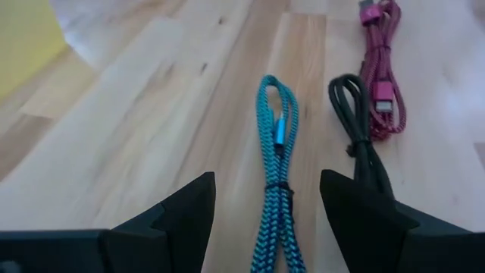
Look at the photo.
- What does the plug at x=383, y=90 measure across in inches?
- 0.4 in.
